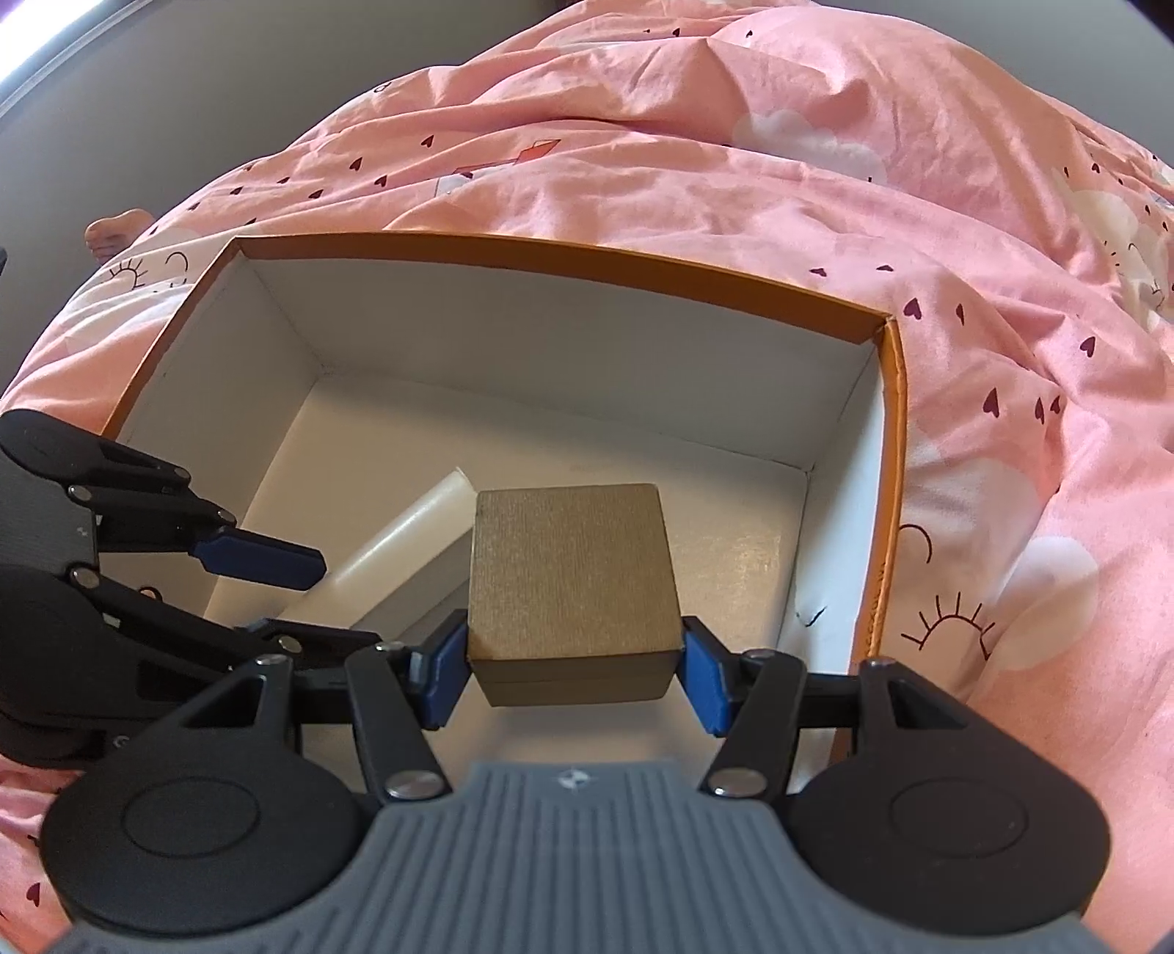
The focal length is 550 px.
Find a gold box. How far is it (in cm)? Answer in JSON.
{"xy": [573, 566], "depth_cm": 12.9}
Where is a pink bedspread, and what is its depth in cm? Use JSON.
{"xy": [734, 184], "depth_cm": 34.3}
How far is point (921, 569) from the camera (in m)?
0.225
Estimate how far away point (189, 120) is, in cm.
77.8
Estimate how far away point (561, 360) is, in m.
0.237
